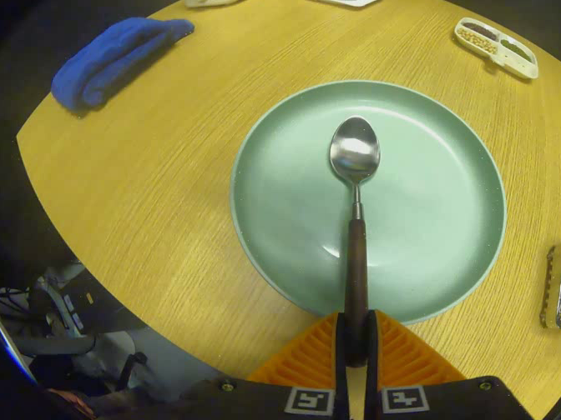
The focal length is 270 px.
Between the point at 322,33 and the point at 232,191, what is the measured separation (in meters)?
0.28

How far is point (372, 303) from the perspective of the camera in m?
0.16

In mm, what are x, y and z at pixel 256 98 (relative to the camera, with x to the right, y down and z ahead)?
(-28, -120, 241)

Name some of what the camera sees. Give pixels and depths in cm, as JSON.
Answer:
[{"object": "plate", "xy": [279, 176], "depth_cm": 19.9}, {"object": "spoon", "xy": [355, 150], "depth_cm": 19.1}]

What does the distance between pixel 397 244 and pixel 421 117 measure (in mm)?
128

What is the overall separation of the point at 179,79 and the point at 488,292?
0.39m

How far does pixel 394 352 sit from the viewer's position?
0.09 meters

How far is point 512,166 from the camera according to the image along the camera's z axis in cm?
19.1

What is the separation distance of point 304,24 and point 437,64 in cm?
19.2

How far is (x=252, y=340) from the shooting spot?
16.2cm

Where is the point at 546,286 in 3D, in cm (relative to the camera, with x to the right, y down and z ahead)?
(22.3, 8.0, 14.3)

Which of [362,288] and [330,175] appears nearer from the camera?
[362,288]

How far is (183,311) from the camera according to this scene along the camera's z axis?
17.4 cm

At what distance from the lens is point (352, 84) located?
0.665 feet

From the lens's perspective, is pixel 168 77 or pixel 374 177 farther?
pixel 168 77

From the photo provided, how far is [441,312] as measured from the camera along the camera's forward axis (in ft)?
0.45

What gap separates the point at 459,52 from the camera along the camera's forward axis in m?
0.26

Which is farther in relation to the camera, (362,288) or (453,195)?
(453,195)
